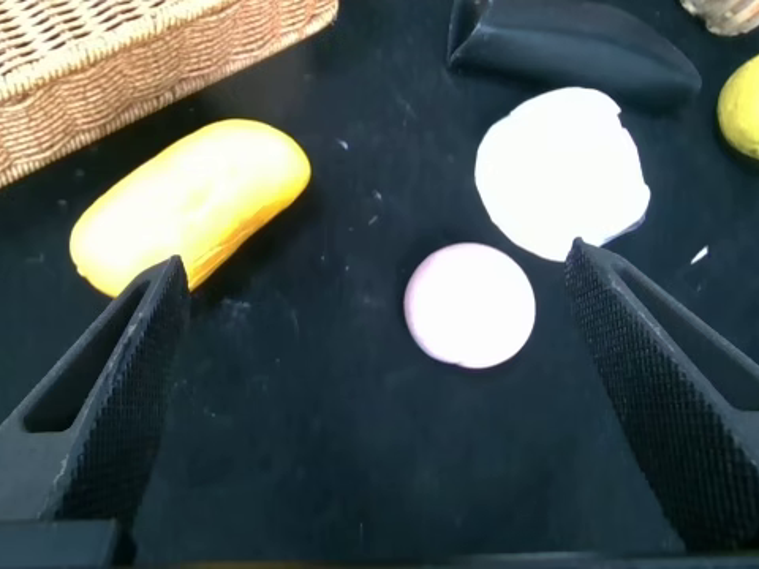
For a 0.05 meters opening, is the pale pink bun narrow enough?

No.

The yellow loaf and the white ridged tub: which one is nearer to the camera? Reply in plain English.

The yellow loaf is nearer.

